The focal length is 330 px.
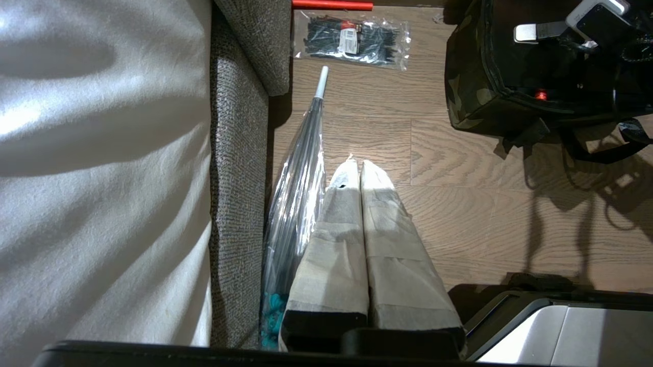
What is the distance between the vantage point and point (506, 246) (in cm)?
63.0

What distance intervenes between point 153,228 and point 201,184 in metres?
0.079

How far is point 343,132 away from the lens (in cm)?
66.0

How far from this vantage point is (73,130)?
14.8 cm

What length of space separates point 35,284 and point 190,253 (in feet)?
0.451

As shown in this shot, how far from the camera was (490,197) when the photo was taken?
2.092ft

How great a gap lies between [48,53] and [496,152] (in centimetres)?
68.2

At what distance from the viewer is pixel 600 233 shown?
62.8cm

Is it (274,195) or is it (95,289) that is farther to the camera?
(274,195)

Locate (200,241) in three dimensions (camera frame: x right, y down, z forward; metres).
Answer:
(-0.107, 0.046, 0.286)

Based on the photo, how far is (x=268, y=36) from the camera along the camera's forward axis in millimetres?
382

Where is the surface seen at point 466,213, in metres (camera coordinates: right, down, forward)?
(0.276, 0.048, 0.636)

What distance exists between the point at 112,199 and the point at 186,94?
113 millimetres

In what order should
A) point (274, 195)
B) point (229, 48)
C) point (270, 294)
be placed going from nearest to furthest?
point (229, 48)
point (270, 294)
point (274, 195)

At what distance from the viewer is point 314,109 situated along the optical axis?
650 millimetres

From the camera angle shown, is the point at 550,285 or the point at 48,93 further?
the point at 550,285

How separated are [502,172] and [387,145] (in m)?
0.230

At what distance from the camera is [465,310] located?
0.631 meters

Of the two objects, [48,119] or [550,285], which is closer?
[48,119]

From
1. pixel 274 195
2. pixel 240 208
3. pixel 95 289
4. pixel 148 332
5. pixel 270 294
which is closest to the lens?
pixel 95 289

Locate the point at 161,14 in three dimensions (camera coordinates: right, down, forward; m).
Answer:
(-0.109, -0.118, 0.220)

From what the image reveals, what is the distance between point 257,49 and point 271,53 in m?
0.032

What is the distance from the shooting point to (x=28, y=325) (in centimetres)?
13.0
